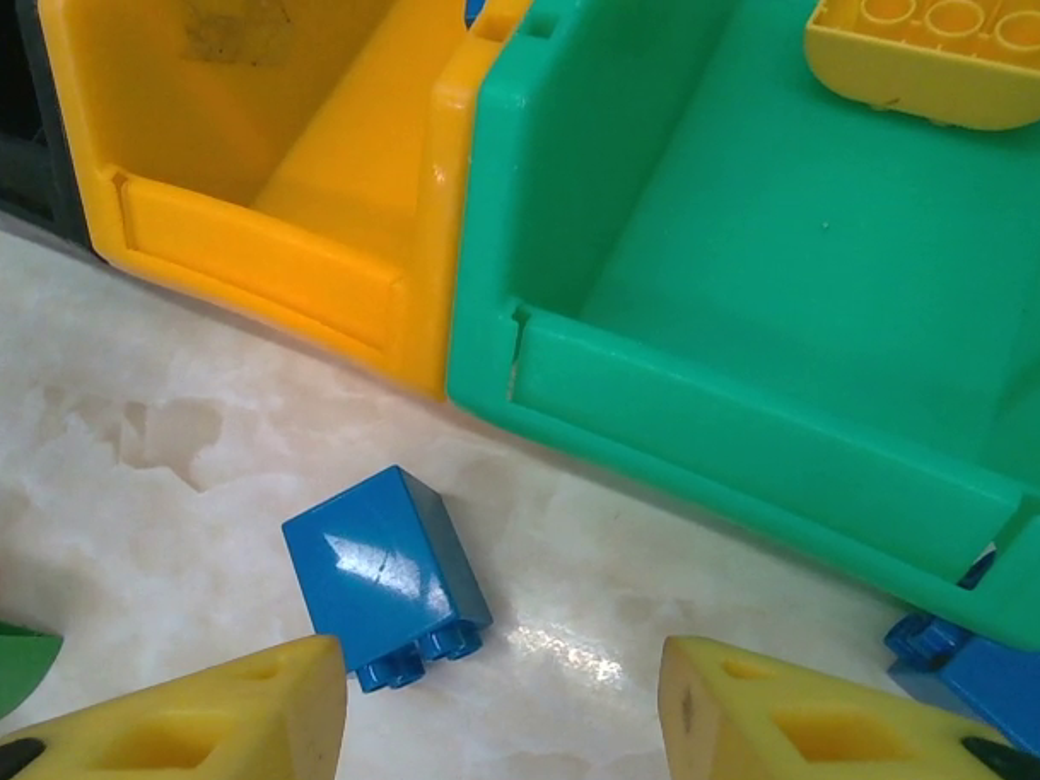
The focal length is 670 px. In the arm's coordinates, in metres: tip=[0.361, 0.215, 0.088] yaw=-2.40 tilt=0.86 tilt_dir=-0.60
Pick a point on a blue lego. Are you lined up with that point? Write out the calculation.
Blue lego: at (386, 579)
Spot straight below the gripper: (580, 676)
Error right in the picture ≈ -0.038 m
Error up in the picture ≈ 0.020 m
Picture right, in the arm's axes = (cos(yaw), sin(yaw)) = (cos(-2.40), sin(-2.40)) = (-0.737, -0.675)
Picture up, in the arm's axes = (-sin(yaw), cos(yaw)) = (0.675, -0.737)
Move = error right * picture right + error up * picture up = -0.038 * (-0.737, -0.675) + 0.020 * (0.675, -0.737) = (0.042, 0.011) m
New position = tip + move = (0.361, 0.215) + (0.042, 0.011) = (0.403, 0.226) m
Length of the move = sqrt(0.042^2 + 0.011^2) = 0.043 m
Lined up (within 0.02 m)? 0.043 >= 0.02, so no
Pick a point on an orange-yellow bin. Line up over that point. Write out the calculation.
Orange-yellow bin: at (268, 149)
Spot straight below the gripper: (580, 676)
Error right in the picture ≈ -0.093 m
Error up in the picture ≈ 0.162 m
Picture right, in the arm's axes = (cos(yaw), sin(yaw)) = (cos(-2.40), sin(-2.40)) = (-0.737, -0.675)
Picture up, in the arm's axes = (-sin(yaw), cos(yaw)) = (0.675, -0.737)
Move = error right * picture right + error up * picture up = -0.093 * (-0.737, -0.675) + 0.162 * (0.675, -0.737) = (0.178, -0.057) m
New position = tip + move = (0.361, 0.215) + (0.178, -0.057) = (0.539, 0.158) m
Length of the move = sqrt(0.178^2 + (-0.057)^2) = 0.187 m
Lined up before moving (within 0.02 m)? 0.187 >= 0.02, so no
